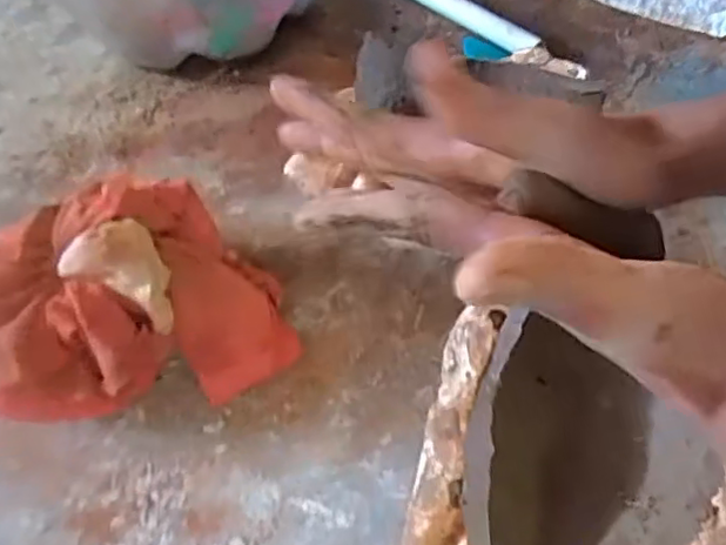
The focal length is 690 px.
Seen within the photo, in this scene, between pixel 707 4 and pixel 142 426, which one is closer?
pixel 142 426

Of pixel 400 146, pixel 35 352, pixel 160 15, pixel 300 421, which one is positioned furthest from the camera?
pixel 160 15

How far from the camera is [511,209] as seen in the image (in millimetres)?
248

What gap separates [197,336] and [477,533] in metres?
0.226

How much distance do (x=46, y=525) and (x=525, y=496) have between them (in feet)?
1.005

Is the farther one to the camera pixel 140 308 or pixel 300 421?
pixel 300 421

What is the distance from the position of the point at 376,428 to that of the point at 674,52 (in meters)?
0.461

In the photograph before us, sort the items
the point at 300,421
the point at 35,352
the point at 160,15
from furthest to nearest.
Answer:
1. the point at 160,15
2. the point at 300,421
3. the point at 35,352

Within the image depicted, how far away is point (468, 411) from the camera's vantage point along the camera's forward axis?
0.417m

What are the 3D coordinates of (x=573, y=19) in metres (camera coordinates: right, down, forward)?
(0.224, -0.269, 0.678)

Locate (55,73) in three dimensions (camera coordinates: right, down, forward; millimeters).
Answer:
(-288, -201, 737)

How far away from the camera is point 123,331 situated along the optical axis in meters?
0.467

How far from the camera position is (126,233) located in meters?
0.462

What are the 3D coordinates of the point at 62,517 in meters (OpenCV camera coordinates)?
(-0.179, 0.148, 0.525)

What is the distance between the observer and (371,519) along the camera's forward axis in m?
0.484

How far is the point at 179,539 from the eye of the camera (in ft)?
1.654

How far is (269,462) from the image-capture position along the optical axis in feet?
1.693

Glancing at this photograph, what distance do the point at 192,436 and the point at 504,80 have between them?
34.0 cm

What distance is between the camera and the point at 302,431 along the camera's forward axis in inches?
20.53

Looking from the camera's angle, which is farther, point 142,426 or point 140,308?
point 142,426

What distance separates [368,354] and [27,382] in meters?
0.207

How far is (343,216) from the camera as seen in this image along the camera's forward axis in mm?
256

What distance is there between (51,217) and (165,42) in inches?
9.49
